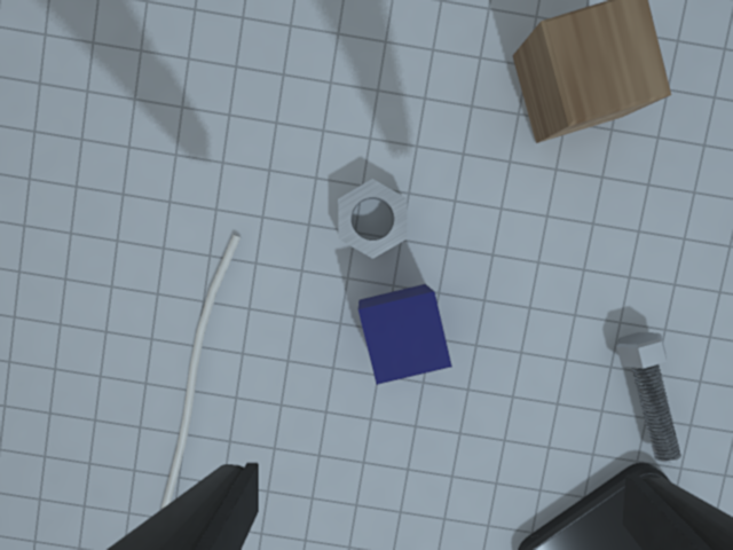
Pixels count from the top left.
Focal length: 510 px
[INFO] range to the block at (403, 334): 18.0 cm.
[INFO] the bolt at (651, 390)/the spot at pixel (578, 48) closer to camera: The spot at pixel (578, 48).
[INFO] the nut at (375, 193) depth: 19.0 cm.
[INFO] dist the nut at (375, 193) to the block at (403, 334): 5.3 cm.
